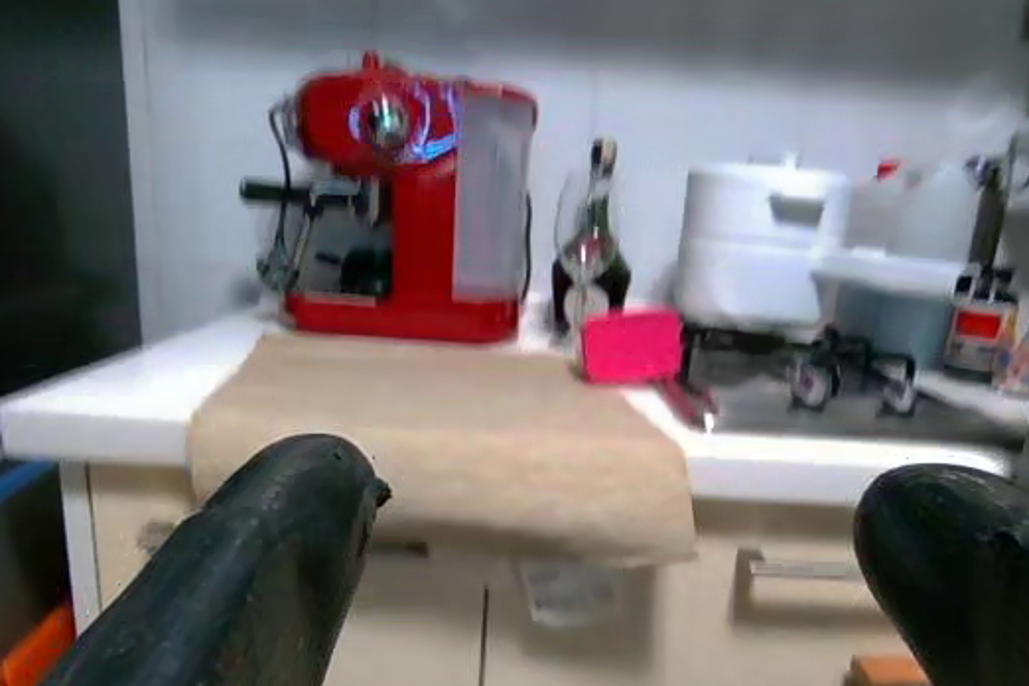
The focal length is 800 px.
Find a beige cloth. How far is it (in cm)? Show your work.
Pixel: (515, 458)
Opposite edges: (193, 421), (684, 470)
Span in the image = sqrt((684 - 193)**2 + (470 - 421)**2) = 493 px
Actual span ~ 33.2 cm
Depth = focal length * actual span / span in the image = 800 * 33.2 / 493 = 53.9 cm
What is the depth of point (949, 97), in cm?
107.3
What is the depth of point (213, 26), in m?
0.97
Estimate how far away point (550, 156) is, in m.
1.05
